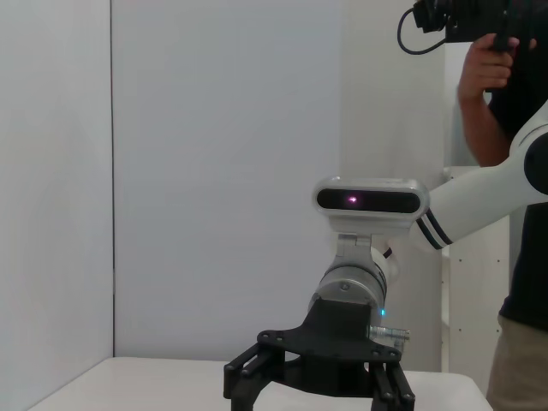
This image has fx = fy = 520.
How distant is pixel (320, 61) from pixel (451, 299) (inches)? ~43.0 inches
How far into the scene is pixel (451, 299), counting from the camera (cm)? ~165.3 centimeters
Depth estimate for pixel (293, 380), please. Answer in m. ~0.348 meters
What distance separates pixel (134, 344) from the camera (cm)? ~89.9 centimeters
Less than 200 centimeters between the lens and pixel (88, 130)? yes
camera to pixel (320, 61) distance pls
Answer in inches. ~32.6 inches
